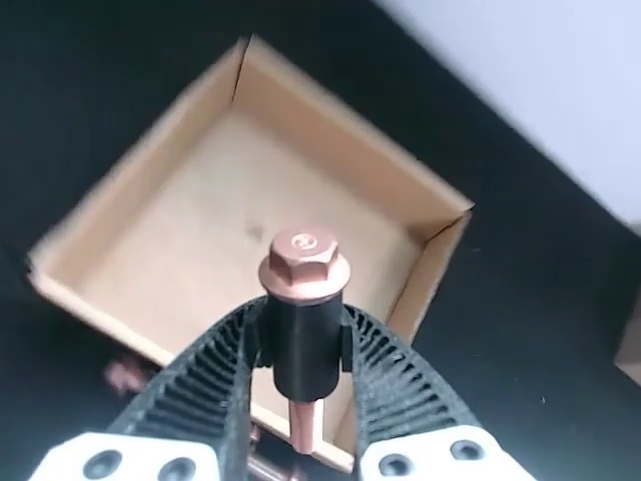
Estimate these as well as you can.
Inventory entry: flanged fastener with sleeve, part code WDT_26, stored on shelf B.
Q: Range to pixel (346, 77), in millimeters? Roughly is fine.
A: 322 millimetres
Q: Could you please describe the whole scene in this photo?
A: A gripper with black ribbed fingers holds a copper-coloured hex-head bolt with a black sleeve around it. Behind it, an open, shallow cardboard box sits on a dark surface, with a few blurry metallic parts near the bottom. A pale area fills the upper right corner.
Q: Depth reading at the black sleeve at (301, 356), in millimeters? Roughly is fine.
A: 118 millimetres
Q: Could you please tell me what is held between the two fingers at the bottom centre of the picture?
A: A copper-coloured bolt with a black sleeve
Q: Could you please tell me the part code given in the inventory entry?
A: WDT_26
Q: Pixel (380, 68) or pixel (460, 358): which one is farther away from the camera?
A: Pixel (380, 68)
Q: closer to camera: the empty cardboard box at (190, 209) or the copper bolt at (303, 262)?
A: The copper bolt
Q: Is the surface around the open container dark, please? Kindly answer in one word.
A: Yes
